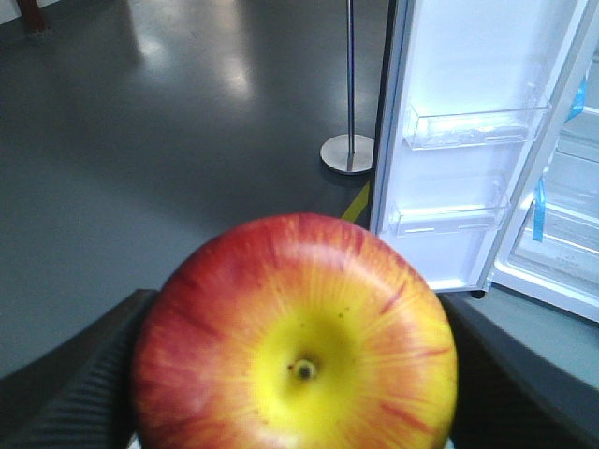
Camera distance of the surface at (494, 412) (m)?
It's about 0.085 m away.
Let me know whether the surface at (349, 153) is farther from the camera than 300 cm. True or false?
False
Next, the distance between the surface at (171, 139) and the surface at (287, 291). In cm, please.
That's roughly 222.0 cm.
